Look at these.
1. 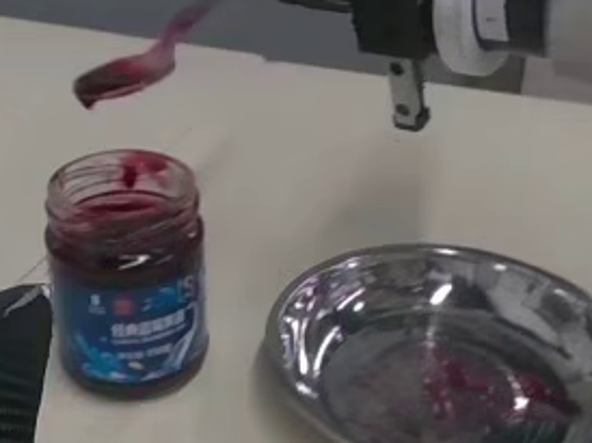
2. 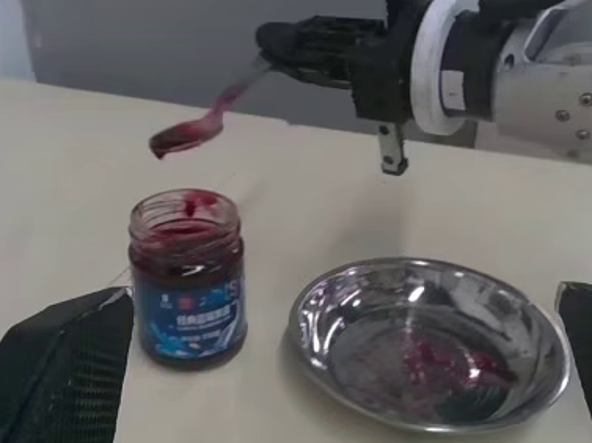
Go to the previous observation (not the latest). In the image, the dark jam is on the left.
